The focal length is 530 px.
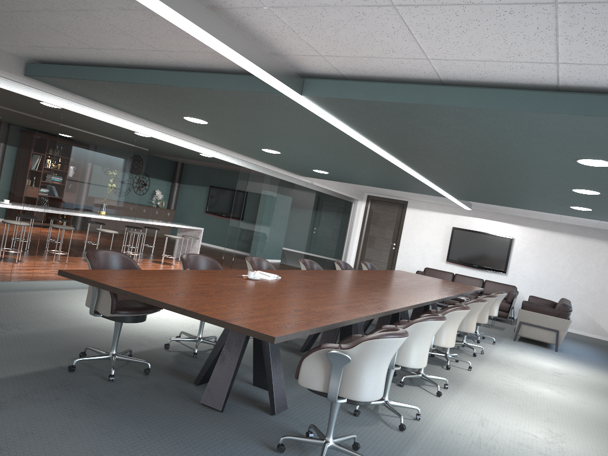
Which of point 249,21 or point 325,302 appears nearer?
point 249,21

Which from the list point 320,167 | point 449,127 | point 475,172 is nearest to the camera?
point 449,127

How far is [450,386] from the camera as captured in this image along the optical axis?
4.75m

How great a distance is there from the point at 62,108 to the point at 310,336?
338cm

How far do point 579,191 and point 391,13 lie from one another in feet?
12.4

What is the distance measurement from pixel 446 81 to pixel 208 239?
491 inches

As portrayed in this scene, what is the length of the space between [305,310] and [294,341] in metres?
2.38

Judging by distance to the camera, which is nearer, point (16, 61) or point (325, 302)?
point (325, 302)

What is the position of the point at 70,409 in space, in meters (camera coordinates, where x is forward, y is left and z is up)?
(2.79, 1.24, -0.96)

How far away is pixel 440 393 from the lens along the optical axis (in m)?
4.33

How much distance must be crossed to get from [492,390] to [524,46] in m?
3.46

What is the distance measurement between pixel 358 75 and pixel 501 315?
8.14m

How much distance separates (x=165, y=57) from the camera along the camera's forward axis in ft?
12.5

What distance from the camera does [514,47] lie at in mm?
2449

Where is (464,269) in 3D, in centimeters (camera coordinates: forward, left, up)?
(1187, -361, -94)

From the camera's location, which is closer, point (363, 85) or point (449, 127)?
point (363, 85)

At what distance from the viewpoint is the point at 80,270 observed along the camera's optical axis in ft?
9.68

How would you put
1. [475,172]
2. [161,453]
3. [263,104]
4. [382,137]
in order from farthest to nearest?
[475,172]
[382,137]
[263,104]
[161,453]

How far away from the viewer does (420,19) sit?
7.70 feet

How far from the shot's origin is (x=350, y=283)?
5.07 m

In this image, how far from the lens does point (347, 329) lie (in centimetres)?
501

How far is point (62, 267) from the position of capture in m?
5.66

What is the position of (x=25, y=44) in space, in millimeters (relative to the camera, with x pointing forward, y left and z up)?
(4249, 2249, 1483)
